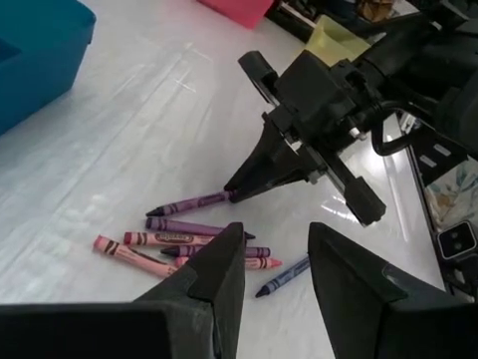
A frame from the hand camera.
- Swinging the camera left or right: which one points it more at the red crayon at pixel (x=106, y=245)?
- Left
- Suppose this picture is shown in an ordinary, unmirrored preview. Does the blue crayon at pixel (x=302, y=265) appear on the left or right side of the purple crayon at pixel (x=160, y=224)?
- Right
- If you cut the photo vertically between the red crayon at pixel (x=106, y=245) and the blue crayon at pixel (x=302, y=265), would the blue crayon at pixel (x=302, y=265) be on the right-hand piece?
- Yes
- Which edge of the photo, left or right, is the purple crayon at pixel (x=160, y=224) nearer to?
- Left
